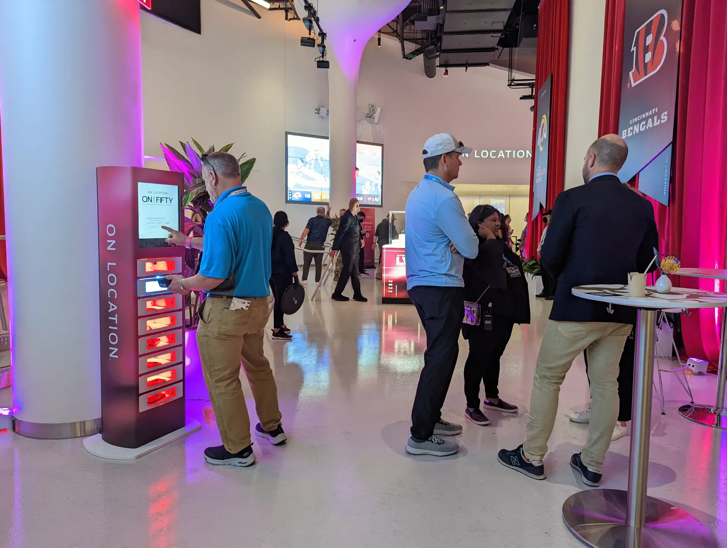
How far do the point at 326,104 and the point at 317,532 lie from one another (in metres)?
13.0

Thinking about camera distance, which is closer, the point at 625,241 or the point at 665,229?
the point at 625,241

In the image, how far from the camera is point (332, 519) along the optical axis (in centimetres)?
203

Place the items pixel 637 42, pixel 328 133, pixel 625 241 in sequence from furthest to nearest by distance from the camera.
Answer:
pixel 328 133
pixel 637 42
pixel 625 241

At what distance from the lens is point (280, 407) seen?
3307 mm

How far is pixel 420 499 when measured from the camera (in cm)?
219

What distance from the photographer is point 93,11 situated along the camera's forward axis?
2662 millimetres

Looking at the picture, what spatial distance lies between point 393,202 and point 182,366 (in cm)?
1320

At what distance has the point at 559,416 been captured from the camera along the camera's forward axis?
3209mm

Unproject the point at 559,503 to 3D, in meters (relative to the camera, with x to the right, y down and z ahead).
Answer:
(0.85, 1.00, 2.17)

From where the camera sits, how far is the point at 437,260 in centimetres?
242

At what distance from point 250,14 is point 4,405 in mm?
11361

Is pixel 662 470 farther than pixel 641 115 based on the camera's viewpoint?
No

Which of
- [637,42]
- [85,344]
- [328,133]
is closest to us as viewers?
[85,344]

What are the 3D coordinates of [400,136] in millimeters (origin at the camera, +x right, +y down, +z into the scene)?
(1145, -4230, 15383)

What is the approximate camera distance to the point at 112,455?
99.3 inches

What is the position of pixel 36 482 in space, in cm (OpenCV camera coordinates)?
(-150, 96, 229)

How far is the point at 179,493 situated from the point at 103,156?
70.4 inches

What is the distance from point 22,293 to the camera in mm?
2691

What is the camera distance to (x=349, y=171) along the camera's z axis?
446 inches

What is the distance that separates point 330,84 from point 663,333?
29.3 ft

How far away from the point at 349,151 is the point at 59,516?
10038 mm
